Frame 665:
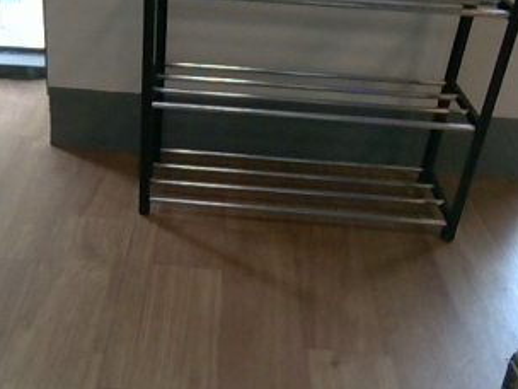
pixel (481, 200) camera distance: 46.4 in
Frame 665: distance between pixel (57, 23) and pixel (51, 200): 12.2 in
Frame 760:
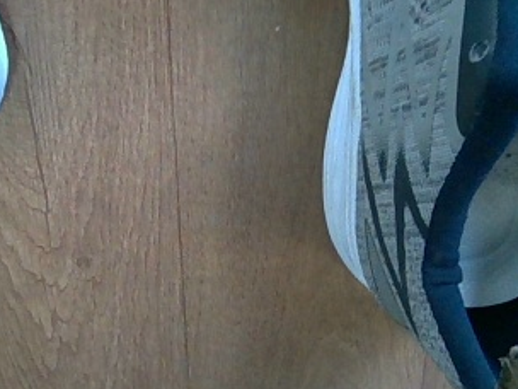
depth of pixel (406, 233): 7.6 in
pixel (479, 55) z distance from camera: 6.1 in
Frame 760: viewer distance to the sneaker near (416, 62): 7.1 in
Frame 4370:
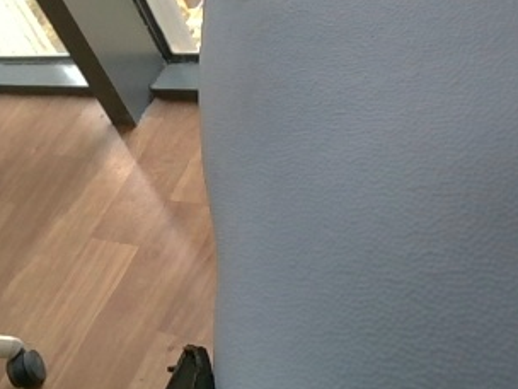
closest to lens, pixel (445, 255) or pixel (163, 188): pixel (445, 255)
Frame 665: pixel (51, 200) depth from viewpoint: 42.6 in
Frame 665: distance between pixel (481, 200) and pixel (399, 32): 12.0 in
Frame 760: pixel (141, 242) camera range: 11.6 in
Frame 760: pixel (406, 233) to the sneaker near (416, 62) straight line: 1.8 in
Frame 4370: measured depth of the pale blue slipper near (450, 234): 2.7 in
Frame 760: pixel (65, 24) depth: 10.3 in
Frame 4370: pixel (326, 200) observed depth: 3.0 in
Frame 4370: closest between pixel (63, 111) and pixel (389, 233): pixel (389, 233)
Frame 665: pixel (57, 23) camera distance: 45.0 in
